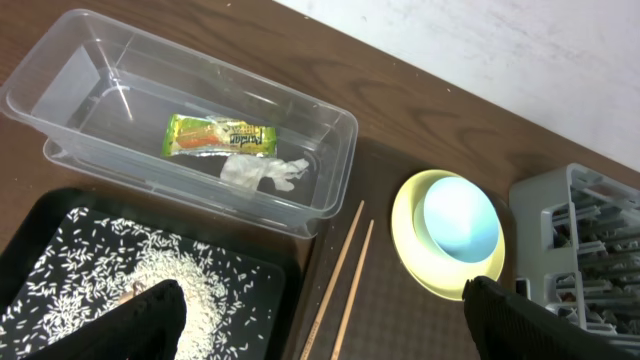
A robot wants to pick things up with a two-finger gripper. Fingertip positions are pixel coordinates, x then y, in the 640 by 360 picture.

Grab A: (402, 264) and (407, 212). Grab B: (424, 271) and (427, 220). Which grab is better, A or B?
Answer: B

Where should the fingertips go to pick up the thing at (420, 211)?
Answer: [[401, 236], [435, 232]]

